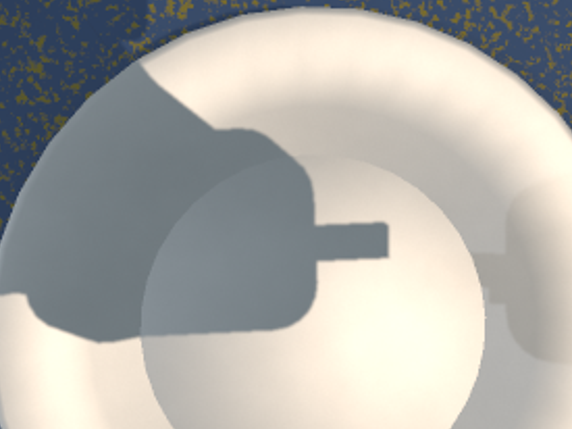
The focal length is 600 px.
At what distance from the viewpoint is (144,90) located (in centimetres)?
21.0

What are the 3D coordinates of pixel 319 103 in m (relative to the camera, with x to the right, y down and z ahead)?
(0.012, -0.041, 0.223)

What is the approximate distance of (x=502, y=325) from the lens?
233mm

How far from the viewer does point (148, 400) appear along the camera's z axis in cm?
22.8

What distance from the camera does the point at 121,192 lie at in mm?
218

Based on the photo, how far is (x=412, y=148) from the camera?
8.97 inches

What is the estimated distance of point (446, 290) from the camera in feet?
0.77

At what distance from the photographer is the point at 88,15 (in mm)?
228

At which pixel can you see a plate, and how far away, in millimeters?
(306, 305), 231 millimeters

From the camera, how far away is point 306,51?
21.4 centimetres
